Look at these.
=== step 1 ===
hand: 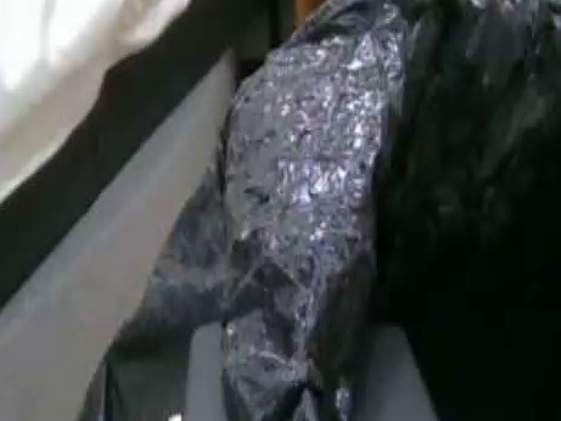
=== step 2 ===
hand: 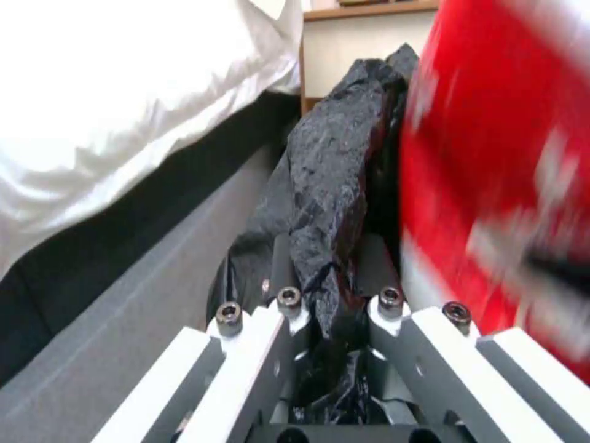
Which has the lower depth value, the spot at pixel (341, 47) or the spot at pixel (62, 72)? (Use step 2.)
spot at pixel (62, 72)
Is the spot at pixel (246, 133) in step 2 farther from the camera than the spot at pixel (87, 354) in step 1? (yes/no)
Yes.
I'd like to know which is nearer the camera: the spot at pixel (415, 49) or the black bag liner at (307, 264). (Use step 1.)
black bag liner at (307, 264)
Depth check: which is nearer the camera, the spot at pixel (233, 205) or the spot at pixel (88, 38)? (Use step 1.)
spot at pixel (233, 205)
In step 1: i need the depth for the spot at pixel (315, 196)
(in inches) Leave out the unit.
4.7
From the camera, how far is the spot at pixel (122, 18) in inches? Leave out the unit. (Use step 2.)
15.0
